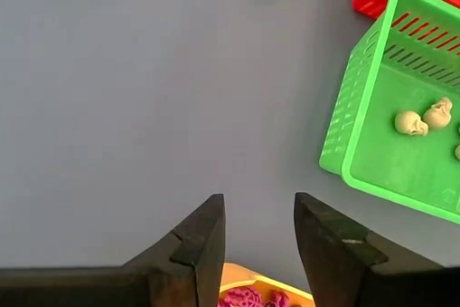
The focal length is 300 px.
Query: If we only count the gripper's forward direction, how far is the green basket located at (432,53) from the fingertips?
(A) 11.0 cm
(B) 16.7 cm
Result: (A)
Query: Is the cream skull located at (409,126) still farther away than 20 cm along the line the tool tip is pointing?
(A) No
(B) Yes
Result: (A)
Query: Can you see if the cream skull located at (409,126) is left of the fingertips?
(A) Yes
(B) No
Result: (B)
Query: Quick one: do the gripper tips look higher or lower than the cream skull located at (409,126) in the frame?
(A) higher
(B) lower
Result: (B)
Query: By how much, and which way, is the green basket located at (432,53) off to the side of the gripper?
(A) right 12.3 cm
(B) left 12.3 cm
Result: (A)
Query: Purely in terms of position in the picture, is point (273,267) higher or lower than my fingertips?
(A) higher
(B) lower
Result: (B)
